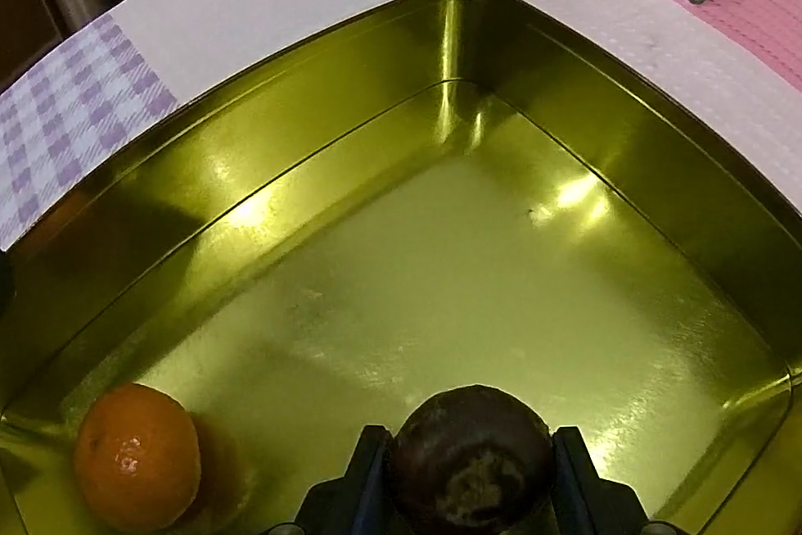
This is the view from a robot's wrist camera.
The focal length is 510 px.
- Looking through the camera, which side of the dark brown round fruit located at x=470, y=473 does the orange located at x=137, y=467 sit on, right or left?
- left
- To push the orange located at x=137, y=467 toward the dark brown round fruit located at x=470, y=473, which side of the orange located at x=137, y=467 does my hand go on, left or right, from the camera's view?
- left
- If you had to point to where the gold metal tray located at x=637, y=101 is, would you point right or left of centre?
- right
